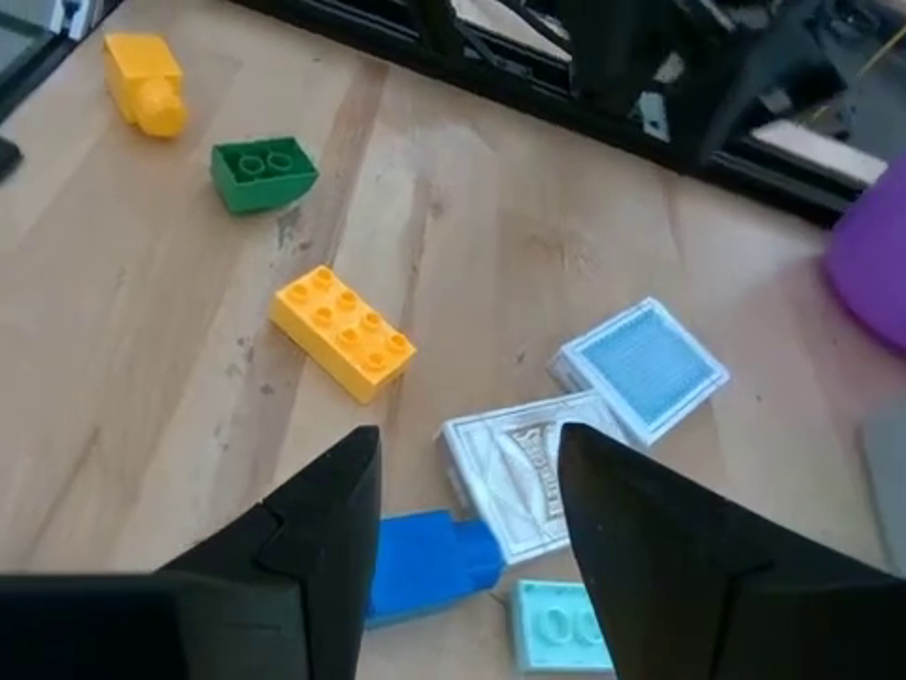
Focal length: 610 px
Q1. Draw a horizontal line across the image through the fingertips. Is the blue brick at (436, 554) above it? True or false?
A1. False

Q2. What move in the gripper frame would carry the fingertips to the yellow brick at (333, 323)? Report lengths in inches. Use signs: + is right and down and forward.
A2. -1.8, 1.4, 6.6

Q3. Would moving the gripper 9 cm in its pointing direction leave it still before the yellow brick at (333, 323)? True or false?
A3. True

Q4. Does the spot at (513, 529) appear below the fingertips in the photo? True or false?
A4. True

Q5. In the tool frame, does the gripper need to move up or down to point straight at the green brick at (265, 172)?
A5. up

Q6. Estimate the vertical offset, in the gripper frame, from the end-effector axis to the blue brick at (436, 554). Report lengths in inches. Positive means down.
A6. 3.7

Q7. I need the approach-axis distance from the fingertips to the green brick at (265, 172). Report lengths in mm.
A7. 242

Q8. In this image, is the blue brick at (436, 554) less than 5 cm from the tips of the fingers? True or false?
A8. False

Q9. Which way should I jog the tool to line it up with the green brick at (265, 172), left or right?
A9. left

